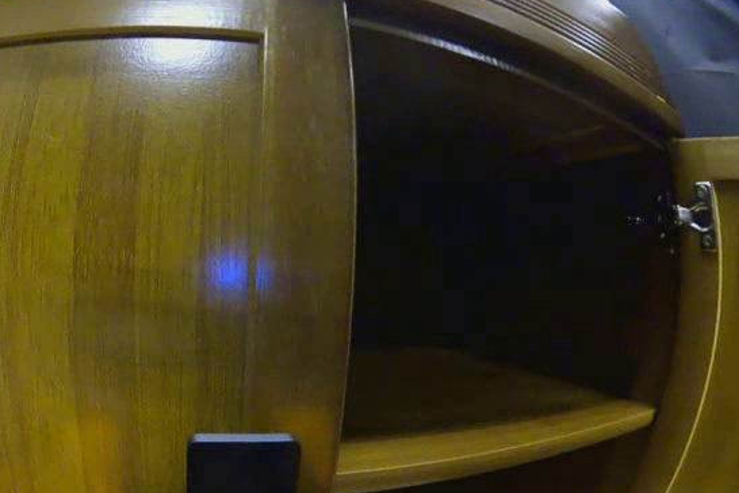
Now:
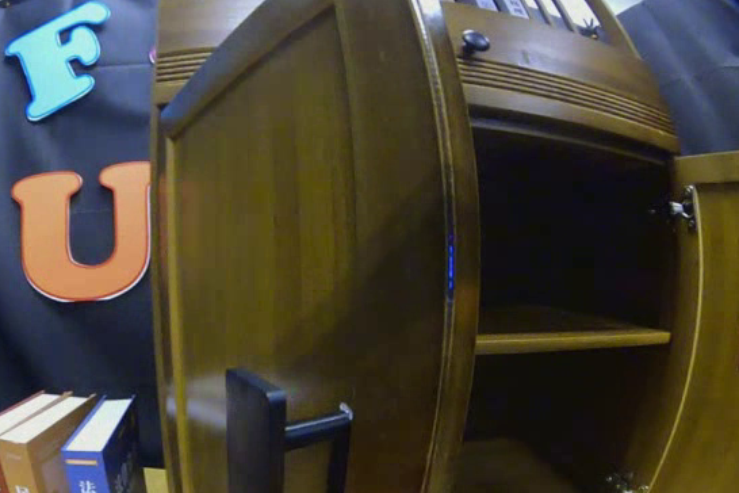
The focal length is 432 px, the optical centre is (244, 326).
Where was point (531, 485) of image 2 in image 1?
out of view
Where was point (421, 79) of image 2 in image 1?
moved
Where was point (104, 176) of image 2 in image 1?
out of view
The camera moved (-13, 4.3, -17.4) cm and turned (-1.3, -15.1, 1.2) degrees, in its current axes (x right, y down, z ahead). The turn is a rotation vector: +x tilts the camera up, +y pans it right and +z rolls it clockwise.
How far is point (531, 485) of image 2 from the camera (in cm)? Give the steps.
Same point in image 1: out of view, so can't triangulate
Estimated depth ≈ 46.4 cm
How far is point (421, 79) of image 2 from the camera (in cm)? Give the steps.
Same point in image 1: it moved, so can't triangulate
Estimated depth ≈ 10.2 cm
